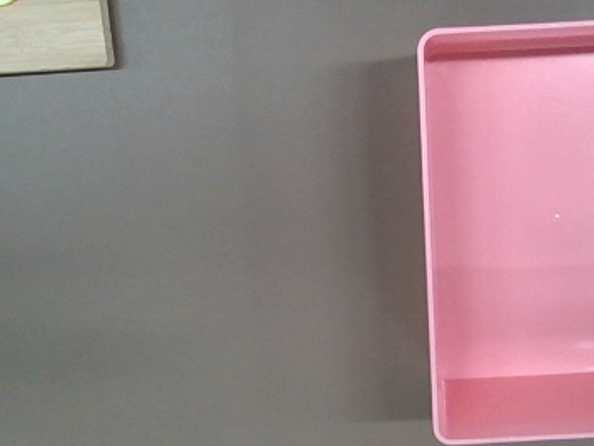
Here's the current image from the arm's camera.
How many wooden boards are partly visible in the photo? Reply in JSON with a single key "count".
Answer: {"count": 1}
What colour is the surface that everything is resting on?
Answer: Dark grey
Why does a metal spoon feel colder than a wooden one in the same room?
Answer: Metal conducts heat away from your hand faster than wood does.
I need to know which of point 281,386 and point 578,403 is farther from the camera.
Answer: Point 281,386.
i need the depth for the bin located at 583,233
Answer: Around 55.0 cm.
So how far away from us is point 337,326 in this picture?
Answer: Around 60.1 cm.
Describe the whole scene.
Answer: A plain grey surface is seen from above, mostly bare in the middle. An empty pink open-topped container is partly in view on the right. The corner of a light wooden board shows at the top left, with a bit of something yellow on it at the edge of the photo.
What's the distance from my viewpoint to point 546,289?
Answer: Around 56.5 cm.
